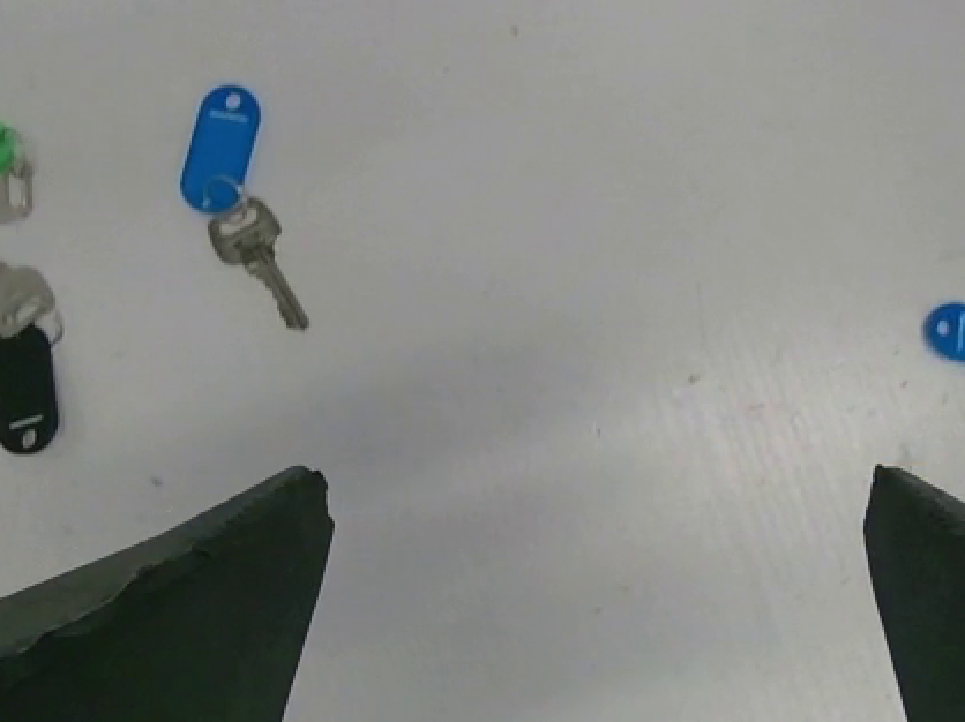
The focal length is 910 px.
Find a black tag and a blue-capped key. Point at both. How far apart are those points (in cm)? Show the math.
Black tag: at (21, 363), depth: about 31.6 cm
Blue-capped key: at (215, 169), depth: about 32.7 cm
Difference across the image: about 9.6 cm
Depth difference = 32.7 - 31.6 = 1.1 cm
Distance = sqrt(difference across the image^2 + depth difference^2) = sqrt(9.6^2 + 1.1^2) = 9.7 cm
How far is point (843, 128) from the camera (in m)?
0.336
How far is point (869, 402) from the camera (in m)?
0.327
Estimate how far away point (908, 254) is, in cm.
33.2
